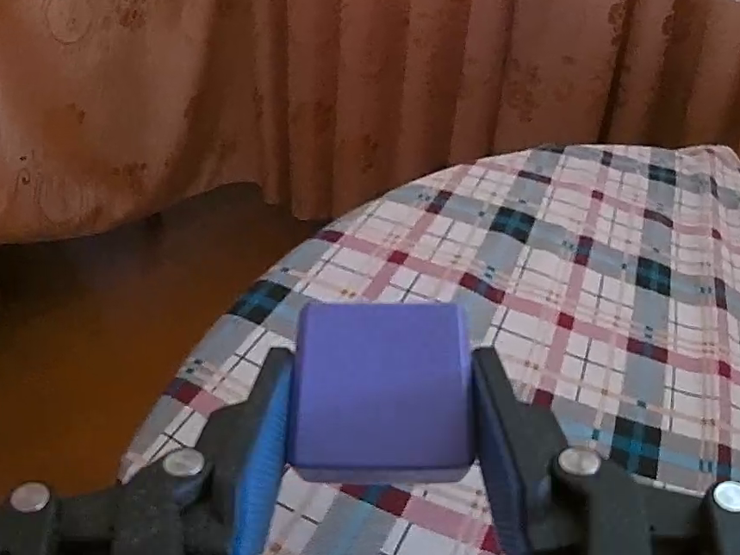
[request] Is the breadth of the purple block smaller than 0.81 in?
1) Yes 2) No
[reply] 2
